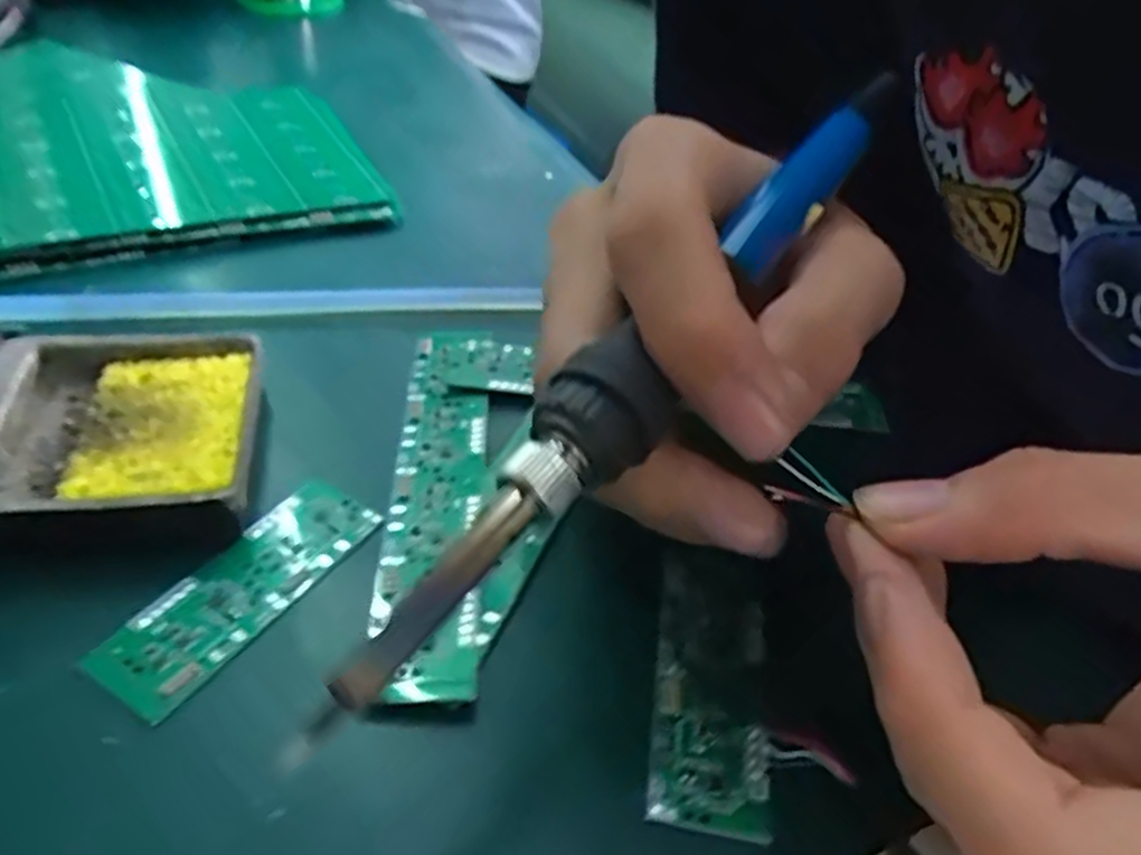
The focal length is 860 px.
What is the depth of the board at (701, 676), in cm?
20.0
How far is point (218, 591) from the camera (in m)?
0.203
